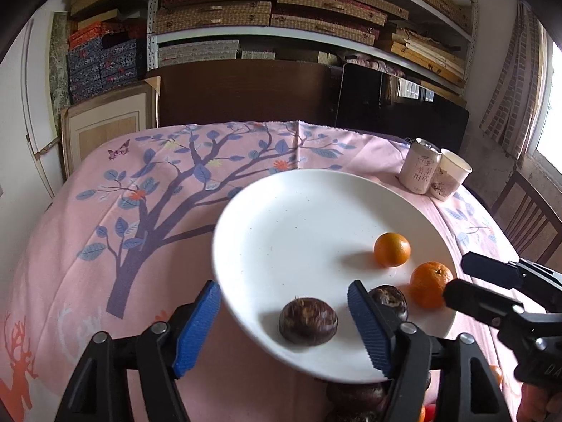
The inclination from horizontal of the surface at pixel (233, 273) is 52°.
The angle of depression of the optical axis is 42°.
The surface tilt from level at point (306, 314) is 12°.
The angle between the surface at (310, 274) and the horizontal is 2°.
